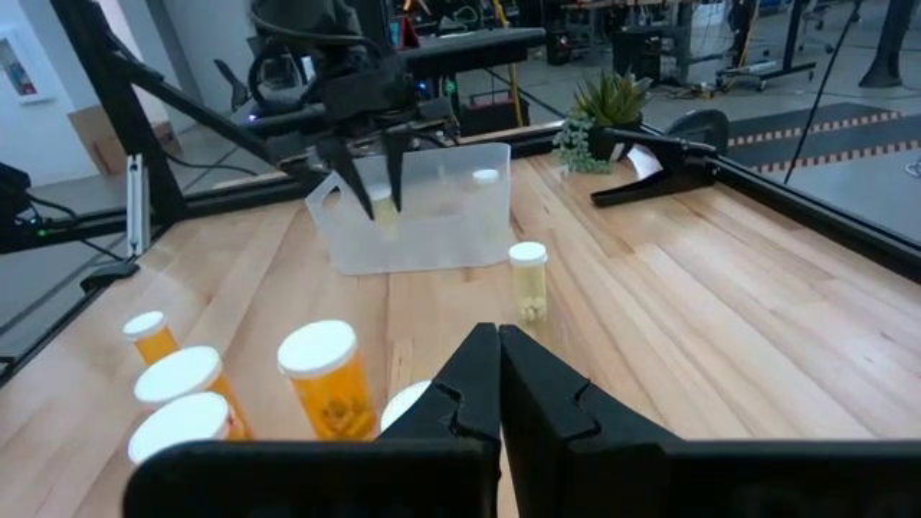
If the bottle cap at [183, 373] drifted to the right in the image, would it gain clearance from the white-capped amber medicine bottle at [528, 252]? no
Cropping slivers off the image's lower edge, which object is lost sooner, the white-capped amber medicine bottle at [528, 252] or the bottle cap at [183, 373]? the bottle cap
If the wrist camera were remounted upside down, on which side of the gripper would the bottle cap at [183, 373] show up in its photos, left or right? right
With only leftward moves allowed in the camera's view, which of the white-capped amber medicine bottle at [528, 252] or the white cap at [318, 347] should be moved to close the gap between them? the white-capped amber medicine bottle
